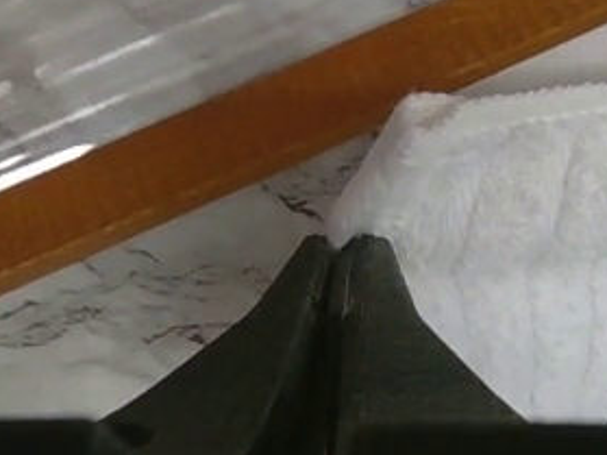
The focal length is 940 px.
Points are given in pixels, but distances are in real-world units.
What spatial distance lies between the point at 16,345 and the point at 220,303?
1.92 inches

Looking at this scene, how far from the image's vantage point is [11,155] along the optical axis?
0.742ft

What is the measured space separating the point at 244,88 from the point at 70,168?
4.2 centimetres

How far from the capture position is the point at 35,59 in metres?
0.224

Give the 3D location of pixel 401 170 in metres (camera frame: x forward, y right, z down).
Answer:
(0.164, 0.017, -0.010)

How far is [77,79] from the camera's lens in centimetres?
22.5

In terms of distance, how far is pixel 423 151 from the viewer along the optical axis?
16.3 cm

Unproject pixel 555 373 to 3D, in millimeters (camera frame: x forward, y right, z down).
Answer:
(234, 63, 36)

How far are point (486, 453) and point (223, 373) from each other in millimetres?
61

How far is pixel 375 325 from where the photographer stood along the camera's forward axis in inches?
4.12

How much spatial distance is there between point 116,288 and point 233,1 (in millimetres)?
75

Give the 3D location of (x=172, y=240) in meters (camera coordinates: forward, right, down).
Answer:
(0.234, -0.031, 0.003)

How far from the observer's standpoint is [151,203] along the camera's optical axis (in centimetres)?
20.6

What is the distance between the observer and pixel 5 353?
233mm

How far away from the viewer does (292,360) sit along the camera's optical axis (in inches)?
3.79

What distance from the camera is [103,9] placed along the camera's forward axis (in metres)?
0.224

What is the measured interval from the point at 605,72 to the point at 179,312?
0.408 feet
